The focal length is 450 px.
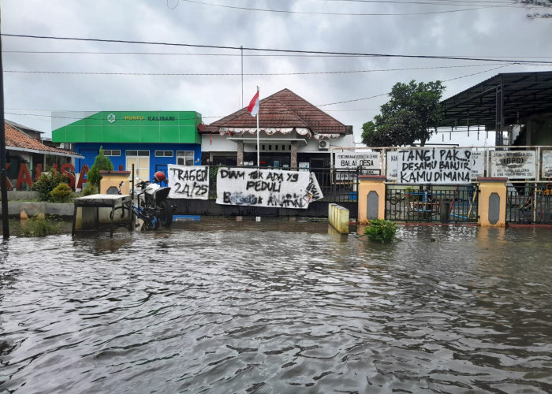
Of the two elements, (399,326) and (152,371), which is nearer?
(152,371)

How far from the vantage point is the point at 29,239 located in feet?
36.1

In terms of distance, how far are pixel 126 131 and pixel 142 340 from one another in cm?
3463

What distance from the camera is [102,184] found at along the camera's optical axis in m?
15.3

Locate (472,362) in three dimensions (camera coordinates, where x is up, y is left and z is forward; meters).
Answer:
(-1.43, -1.69, 3.87)

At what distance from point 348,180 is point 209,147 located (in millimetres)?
20965

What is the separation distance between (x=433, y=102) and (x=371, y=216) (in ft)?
72.8

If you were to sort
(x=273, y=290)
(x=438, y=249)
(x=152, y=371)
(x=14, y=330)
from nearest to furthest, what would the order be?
1. (x=152, y=371)
2. (x=14, y=330)
3. (x=273, y=290)
4. (x=438, y=249)

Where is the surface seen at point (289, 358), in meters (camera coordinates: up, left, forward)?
(-1.40, -0.12, 3.90)

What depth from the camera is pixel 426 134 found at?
3541 cm

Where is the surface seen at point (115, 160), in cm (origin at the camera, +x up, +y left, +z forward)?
(307, 1342, 3766)

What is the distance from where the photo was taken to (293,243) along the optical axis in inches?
419

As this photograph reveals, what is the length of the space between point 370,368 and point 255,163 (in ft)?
95.3

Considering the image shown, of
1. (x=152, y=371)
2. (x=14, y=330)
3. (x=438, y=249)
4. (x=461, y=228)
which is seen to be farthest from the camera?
(x=461, y=228)

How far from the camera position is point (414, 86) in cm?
3709

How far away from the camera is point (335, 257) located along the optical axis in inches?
349

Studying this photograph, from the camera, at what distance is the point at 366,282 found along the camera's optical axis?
6.71m

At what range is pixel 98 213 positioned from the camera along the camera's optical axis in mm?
12586

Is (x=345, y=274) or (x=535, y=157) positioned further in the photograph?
(x=535, y=157)

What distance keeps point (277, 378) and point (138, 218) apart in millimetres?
11497

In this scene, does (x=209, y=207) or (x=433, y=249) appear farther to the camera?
(x=209, y=207)

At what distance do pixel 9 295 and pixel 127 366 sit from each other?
300cm

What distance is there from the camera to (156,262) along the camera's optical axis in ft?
26.6
